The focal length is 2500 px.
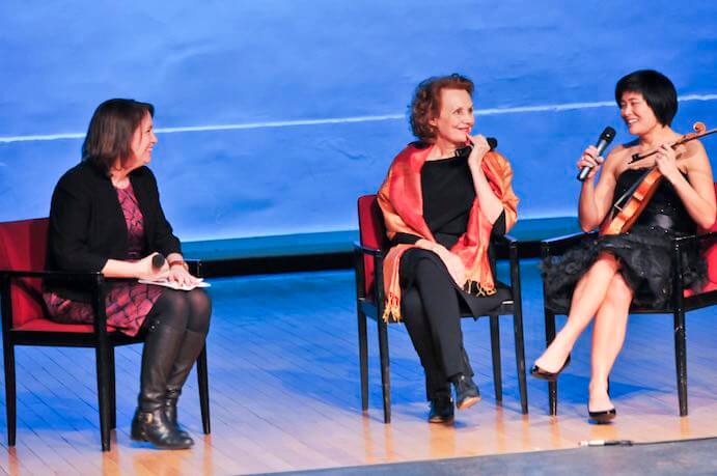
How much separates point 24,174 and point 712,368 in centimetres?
669

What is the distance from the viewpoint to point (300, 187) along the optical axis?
1632 centimetres

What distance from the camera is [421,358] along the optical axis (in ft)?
28.3

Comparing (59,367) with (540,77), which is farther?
(540,77)

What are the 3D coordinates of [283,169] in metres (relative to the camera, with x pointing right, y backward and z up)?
(-0.49, -16.24, 0.45)

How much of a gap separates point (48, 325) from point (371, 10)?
8.07 meters

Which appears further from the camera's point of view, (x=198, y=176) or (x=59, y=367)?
(x=198, y=176)

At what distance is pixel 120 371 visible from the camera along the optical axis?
1066 centimetres

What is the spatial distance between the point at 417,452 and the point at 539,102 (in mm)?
9131

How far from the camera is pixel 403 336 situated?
11855 millimetres

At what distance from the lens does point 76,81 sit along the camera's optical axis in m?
15.4

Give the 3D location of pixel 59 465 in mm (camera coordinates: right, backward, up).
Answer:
(-949, -7939, -722)

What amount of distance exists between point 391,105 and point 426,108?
7.42 metres

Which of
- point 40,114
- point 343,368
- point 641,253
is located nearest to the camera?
point 641,253

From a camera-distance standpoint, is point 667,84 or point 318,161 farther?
point 318,161

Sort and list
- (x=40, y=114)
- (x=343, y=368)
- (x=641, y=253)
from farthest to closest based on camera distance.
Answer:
(x=40, y=114)
(x=343, y=368)
(x=641, y=253)

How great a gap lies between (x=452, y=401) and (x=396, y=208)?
0.74 metres

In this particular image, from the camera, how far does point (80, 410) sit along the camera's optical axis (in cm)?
932

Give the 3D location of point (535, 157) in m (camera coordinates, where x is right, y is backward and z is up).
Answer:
(1.20, -16.90, 0.55)

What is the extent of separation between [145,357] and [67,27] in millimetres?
7382

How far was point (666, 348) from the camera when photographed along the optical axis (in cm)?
1070

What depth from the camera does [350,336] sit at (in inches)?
467

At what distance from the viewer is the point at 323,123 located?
1627 cm
